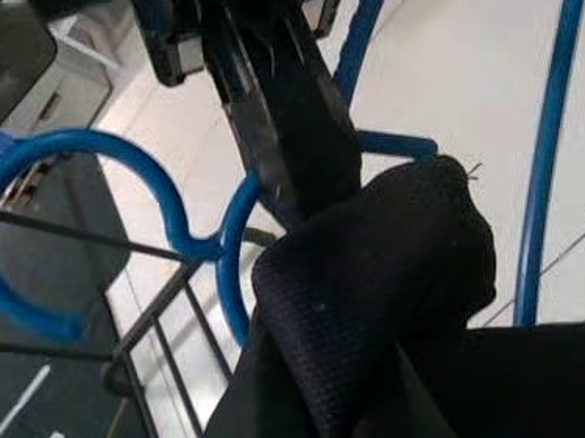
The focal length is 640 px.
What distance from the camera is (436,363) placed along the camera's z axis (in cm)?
10.5

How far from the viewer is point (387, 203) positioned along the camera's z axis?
93 millimetres

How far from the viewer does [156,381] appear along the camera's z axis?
1.248 metres

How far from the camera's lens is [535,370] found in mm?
103

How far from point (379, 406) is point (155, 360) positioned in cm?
125.6

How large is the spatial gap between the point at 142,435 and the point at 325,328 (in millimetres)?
1262

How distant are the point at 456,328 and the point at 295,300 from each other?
1.47 inches

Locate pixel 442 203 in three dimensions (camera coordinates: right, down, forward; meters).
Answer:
(0.022, -0.002, 0.095)

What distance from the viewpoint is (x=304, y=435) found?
68 mm

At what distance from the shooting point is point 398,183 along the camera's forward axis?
96 mm

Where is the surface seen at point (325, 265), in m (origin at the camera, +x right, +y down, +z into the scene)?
(0.004, 0.006, 0.080)

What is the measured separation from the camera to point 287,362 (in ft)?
0.242

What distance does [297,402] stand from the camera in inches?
2.78

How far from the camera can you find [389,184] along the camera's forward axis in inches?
3.77

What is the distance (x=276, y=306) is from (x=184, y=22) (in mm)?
120

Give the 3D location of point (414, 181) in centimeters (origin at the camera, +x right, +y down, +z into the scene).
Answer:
(1.8, -0.6, 9.7)

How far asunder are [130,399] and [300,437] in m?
1.297

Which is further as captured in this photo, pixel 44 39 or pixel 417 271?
pixel 44 39
